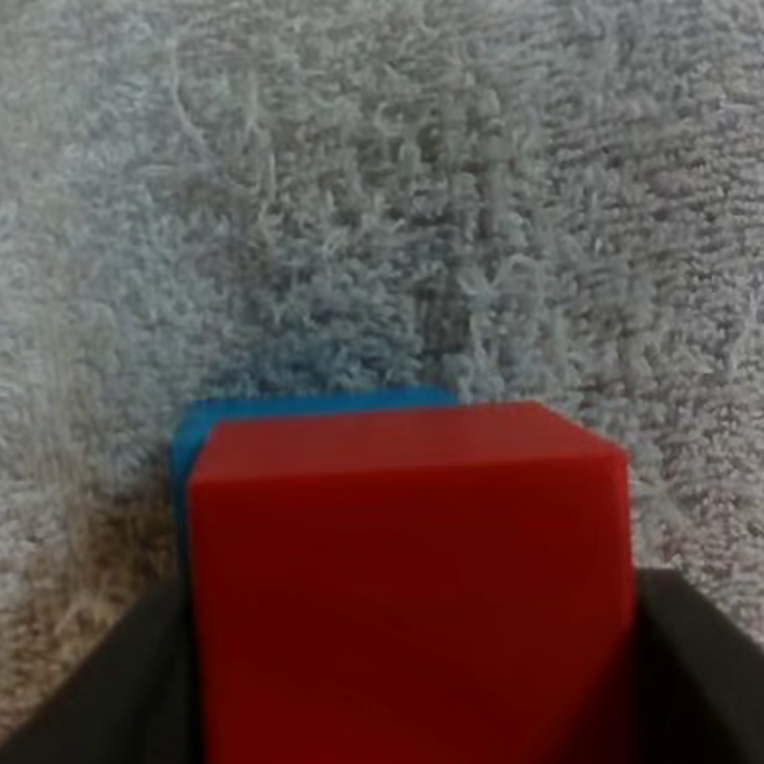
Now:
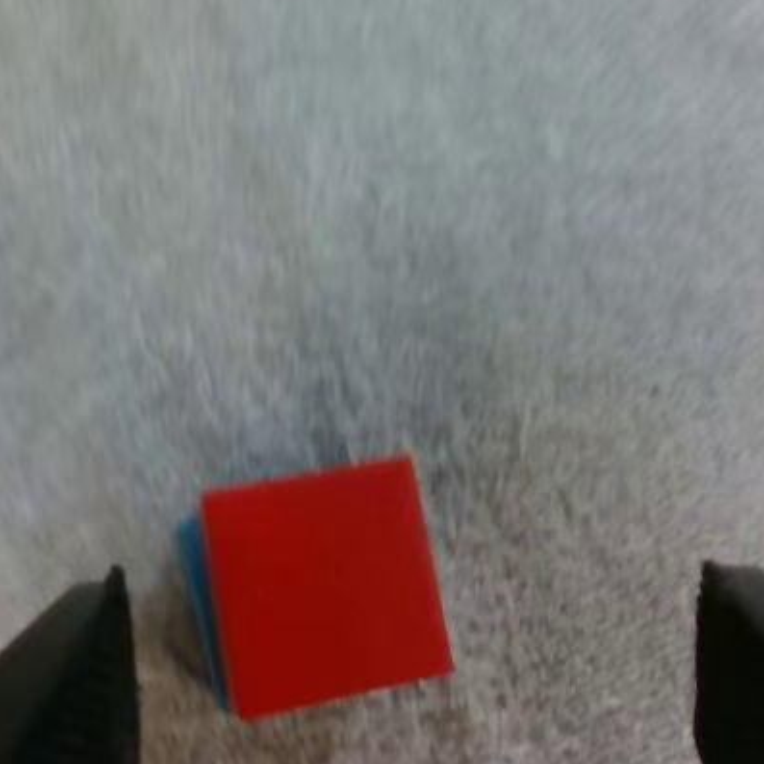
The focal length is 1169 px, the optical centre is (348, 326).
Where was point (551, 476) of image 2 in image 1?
[763, 415]
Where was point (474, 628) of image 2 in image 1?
hidden
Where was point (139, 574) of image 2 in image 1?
[113, 460]
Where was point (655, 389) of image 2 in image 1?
out of view
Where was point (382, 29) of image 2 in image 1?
out of view
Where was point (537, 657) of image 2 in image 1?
hidden
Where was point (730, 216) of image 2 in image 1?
out of view
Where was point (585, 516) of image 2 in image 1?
out of view
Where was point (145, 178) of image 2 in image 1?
out of view
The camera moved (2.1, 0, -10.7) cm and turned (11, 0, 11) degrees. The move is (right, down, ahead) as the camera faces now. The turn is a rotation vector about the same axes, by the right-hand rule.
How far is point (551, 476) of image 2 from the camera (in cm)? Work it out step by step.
In image 1: (763, 415)
Lens distortion: small
With the camera's turn undone = (763, 415) rotated by (-11, 0, -11) degrees = (806, 561)
Parallax in x = 806 − 551 = 255 px
Pixels from centre = 806 − 348 = 458 px
Depth = (focal length × move right − pixels from centre × move ahead) / parallax = (1169 × 2.1 − 458 × (-10.7)) / 255 = (2454.9 − (-4900.6)) / 255 = 7355.5 / 255 = 28.8 cm
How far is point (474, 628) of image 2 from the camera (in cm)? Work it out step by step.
In image 1: hidden, so can't triangulate
Depth ≈ 28.1 cm
